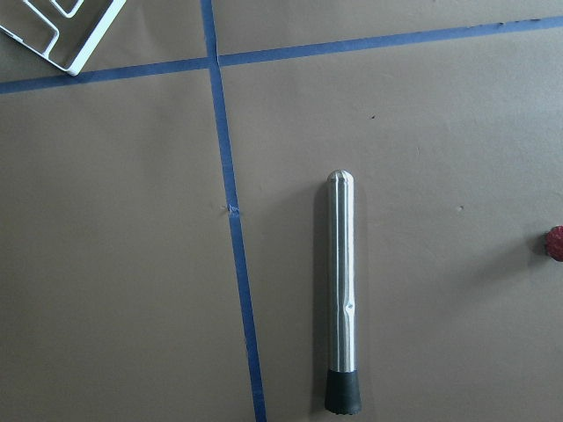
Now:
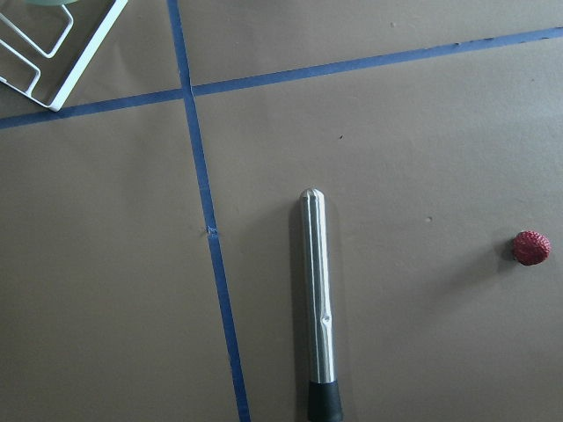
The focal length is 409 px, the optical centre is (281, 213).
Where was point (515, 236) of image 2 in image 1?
[549, 231]
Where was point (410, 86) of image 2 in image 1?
[449, 66]
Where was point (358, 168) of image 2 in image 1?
[389, 151]
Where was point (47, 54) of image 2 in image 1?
[67, 14]
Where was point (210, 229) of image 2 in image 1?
[231, 208]
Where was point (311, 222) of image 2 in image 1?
[338, 206]
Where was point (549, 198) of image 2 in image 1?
out of view
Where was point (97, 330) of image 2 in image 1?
[110, 306]
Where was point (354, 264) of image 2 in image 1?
[380, 251]
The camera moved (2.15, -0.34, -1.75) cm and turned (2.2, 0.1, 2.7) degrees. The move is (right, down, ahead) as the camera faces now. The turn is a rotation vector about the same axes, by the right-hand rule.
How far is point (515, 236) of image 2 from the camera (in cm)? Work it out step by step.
Same point in image 1: (549, 231)
Lens distortion: small
With the camera's turn undone = (549, 231) rotated by (-2.2, -0.1, -2.7) degrees = (549, 234)
Shift in x = 549 − 515 = 34 px
Pixels from centre = 549 − 281 = 268 px
Depth = (focal length × move right − pixels from centre × move ahead) / shift = (409 × 2.15 − 268 × (-1.75)) / 34 = (879.35 − (-469)) / 34 = 1348.35 / 34 = 39.7 cm
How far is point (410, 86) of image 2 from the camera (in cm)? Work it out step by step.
Same point in image 1: (449, 66)
Lens distortion: small
With the camera's turn undone = (449, 66) rotated by (-2.2, -0.1, -2.7) degrees = (439, 76)
Shift in x = 439 − 410 = 29 px
Pixels from centre = 439 − 281 = 158 px
Depth = (focal length × move right − pixels from centre × move ahead) / shift = (409 × 2.15 − 158 × (-1.75)) / 29 = (879.35 − (-276.5)) / 29 = 1155.85 / 29 = 39.9 cm
